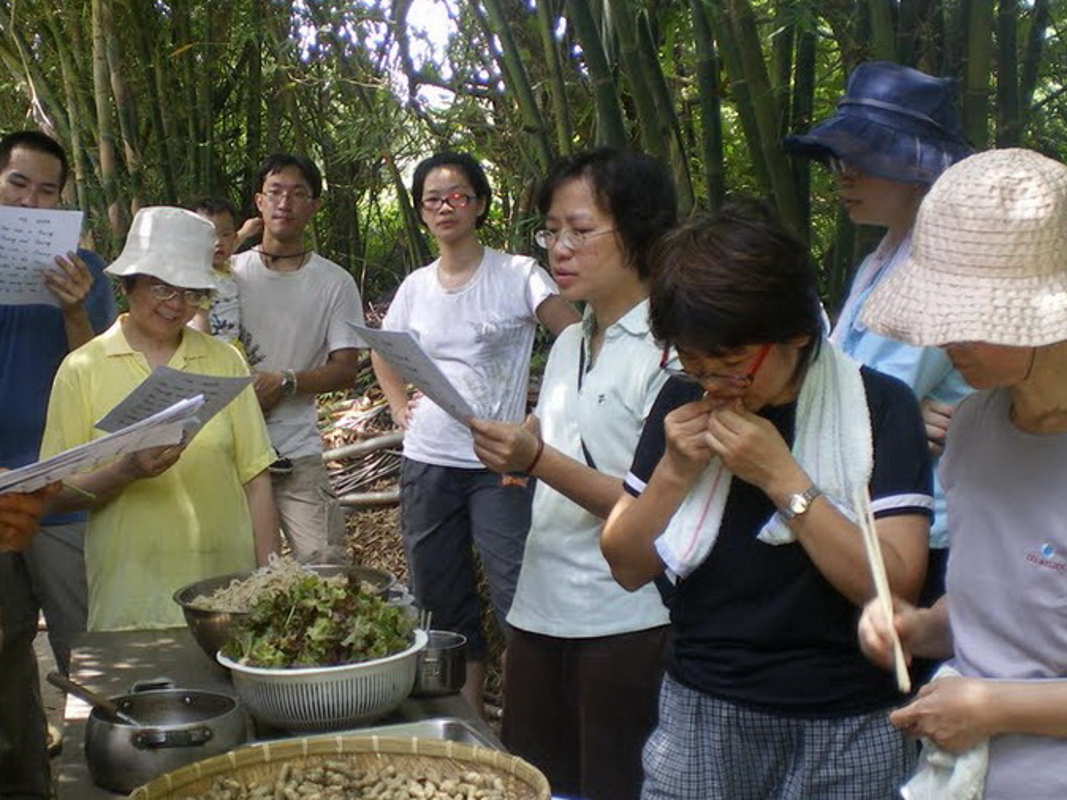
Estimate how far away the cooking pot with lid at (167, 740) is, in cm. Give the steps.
Endpoints: (87, 772), (242, 705)
Real span ~ 25.3 cm
Span in pixels = sqrt((242 - 87)**2 + (772 - 705)**2) = 169 px
Focal length ~ 1390 px
Distance from the camera = focal length * real span / span in pixels = 1390 * 25.3 / 169 = 208.1 cm
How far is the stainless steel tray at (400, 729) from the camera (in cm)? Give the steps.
Endpoints: (272, 739), (499, 748)
Real span ~ 35.1 cm
Span in pixels = sqrt((499 - 272)**2 + (748 - 739)**2) = 227 px
Distance from the camera = focal length * real span / span in pixels = 1390 * 35.1 / 227 = 214.9 cm
